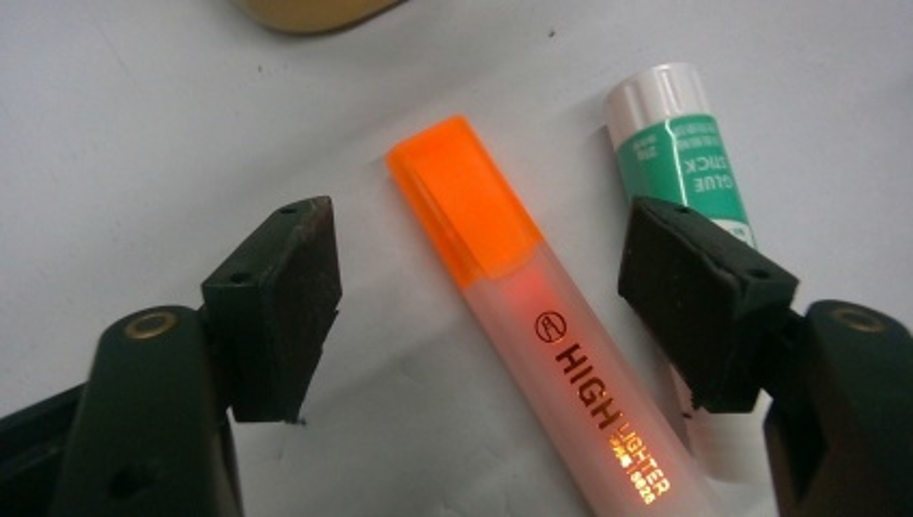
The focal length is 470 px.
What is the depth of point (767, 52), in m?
0.147
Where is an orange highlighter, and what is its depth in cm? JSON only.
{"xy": [638, 479], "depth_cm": 9.9}
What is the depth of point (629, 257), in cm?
9.3
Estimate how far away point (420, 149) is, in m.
0.114
